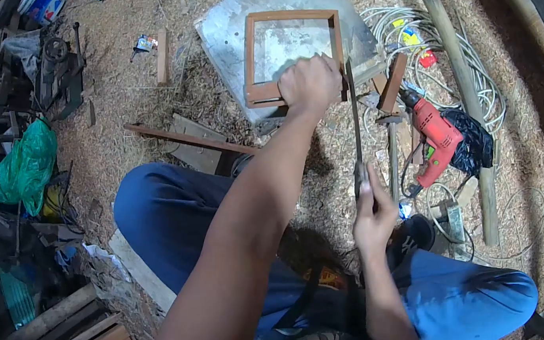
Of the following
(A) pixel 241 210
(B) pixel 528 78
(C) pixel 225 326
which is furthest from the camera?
(B) pixel 528 78

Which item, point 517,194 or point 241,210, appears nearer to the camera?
point 241,210

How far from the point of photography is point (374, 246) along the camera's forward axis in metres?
0.341

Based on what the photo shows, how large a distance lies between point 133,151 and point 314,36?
702 millimetres

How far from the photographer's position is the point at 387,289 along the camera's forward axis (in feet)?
1.099

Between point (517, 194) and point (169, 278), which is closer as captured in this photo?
point (169, 278)

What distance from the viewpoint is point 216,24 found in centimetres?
45.5

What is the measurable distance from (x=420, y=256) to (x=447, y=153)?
282 millimetres

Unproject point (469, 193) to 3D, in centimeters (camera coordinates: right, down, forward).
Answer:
(56.9, 7.5, 53.5)

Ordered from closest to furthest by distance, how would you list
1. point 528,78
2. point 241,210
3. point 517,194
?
point 241,210 < point 528,78 < point 517,194

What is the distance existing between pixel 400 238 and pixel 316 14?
0.616m

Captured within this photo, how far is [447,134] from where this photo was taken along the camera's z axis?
47.4cm

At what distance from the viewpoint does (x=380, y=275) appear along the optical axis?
0.343 metres

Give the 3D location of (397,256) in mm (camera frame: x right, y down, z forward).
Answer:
(337, 243, 574)

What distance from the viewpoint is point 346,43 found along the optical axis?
1.388 ft

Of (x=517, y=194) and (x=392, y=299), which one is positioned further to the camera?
(x=517, y=194)

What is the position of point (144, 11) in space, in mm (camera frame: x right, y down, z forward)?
(-557, -631, 745)

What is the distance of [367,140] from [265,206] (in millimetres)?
439

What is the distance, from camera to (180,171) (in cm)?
36.3

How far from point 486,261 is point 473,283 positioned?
0.449 metres

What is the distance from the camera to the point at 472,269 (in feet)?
1.173

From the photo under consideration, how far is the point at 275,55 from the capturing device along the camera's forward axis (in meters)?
0.451

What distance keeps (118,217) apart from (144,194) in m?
0.062
